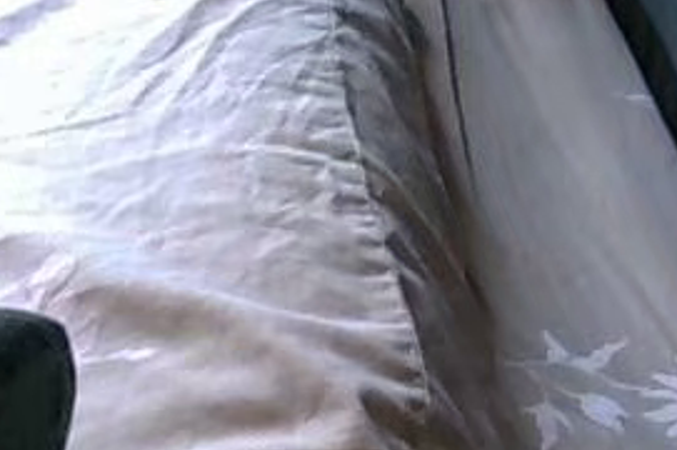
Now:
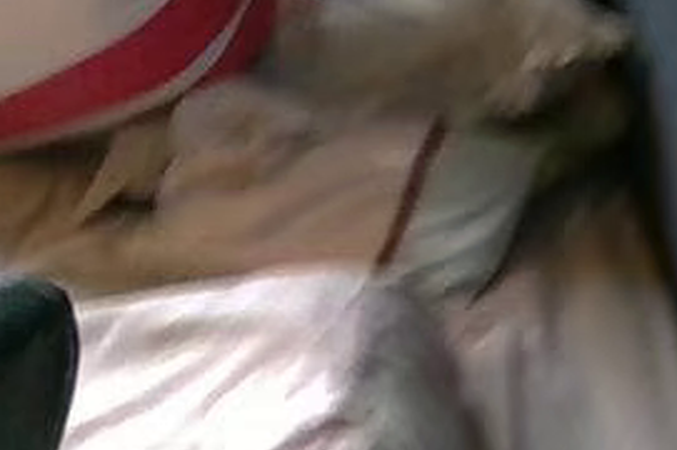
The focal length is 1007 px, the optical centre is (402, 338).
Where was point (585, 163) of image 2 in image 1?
out of view
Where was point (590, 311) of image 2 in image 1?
out of view
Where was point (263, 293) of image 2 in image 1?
out of view
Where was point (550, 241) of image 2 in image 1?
out of view
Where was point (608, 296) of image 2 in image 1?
out of view
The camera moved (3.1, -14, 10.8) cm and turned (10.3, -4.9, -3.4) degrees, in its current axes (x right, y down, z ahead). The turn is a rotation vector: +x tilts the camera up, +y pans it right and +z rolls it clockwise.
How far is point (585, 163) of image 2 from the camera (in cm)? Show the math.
In image 1: out of view, so can't triangulate
Depth: about 83.0 cm
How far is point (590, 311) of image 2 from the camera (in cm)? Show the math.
In image 1: out of view, so can't triangulate
Depth: about 71.4 cm
